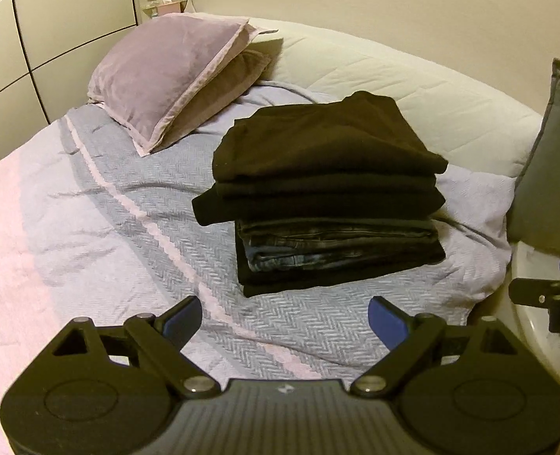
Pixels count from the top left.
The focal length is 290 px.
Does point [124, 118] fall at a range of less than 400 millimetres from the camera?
Nope

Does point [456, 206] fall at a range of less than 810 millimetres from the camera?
Yep

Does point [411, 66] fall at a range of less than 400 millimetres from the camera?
Nope

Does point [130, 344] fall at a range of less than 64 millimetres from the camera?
Nope

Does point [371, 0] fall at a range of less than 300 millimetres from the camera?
Nope

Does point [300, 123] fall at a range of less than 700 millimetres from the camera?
Yep

